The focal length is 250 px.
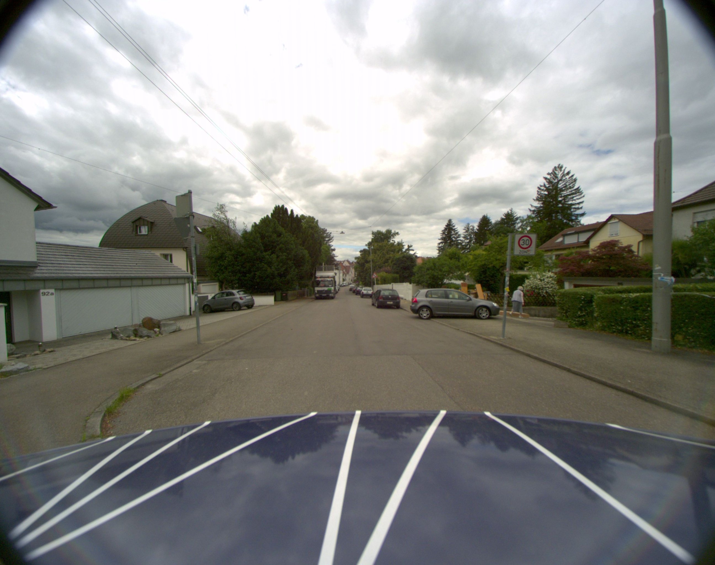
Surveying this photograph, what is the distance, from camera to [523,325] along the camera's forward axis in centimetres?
975

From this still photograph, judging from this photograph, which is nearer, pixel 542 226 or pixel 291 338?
pixel 291 338

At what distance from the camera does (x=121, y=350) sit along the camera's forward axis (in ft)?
22.4

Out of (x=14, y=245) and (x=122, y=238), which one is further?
(x=122, y=238)

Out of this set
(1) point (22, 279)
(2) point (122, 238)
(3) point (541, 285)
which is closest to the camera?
(1) point (22, 279)

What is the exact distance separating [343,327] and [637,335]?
29.0 feet

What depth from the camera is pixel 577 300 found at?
8.63m

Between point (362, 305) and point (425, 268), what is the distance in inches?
235

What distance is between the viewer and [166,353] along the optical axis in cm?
648

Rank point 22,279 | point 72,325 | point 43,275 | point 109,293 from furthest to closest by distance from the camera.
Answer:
point 109,293 > point 72,325 > point 43,275 > point 22,279

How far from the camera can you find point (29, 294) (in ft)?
33.9

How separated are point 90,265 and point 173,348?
10791mm

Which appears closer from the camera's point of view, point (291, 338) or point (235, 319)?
point (291, 338)

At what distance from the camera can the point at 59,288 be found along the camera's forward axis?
34.7 ft

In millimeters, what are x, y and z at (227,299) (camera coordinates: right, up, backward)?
(-9119, -993, -17477)

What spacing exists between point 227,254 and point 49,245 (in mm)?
10807

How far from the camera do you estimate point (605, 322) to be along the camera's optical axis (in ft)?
24.7

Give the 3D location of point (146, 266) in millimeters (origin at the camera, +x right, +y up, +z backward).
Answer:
(-13087, 1166, -15462)

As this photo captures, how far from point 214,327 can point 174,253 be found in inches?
760

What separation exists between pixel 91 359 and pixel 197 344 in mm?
2129

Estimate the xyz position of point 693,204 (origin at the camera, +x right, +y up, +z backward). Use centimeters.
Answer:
(2599, 625, -1952)

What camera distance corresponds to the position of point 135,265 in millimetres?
14987

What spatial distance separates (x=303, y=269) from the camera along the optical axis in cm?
2535
